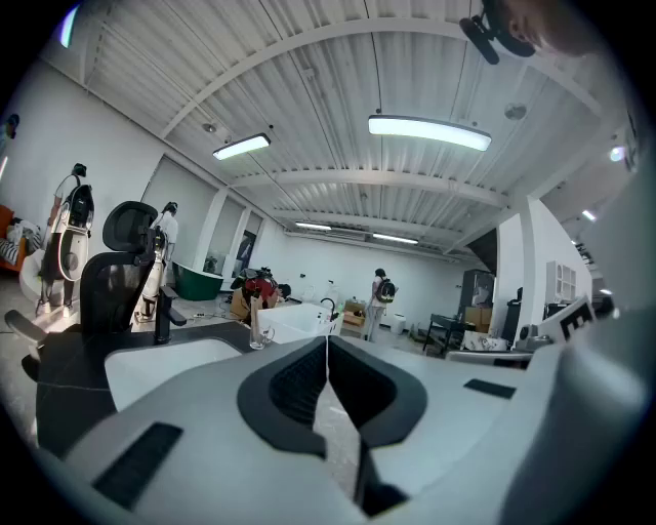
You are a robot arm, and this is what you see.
- How far does the point located at [256, 334] lie from the point of view of this shot? Tell me briefly.
- Depth: 0.55 m.
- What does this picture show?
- It shows a fisheye view from a gripper inside a bright white workshop-like room with sinks, an office chair, robot-like machines and a person in the background.
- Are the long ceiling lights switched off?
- No, they are lit.
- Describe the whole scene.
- A wide fisheye view shows a large white room with a ribbed ceiling, curved beams and long bright lights. A black mesh office chair and white-and-black robot-like machines stand on the left, near a dark countertop with a white basin. Farther back are a green bathtub, a white sink with a dark faucet, and a person standing near the far wall, while pale gripper parts with black jaws fill the foreground.
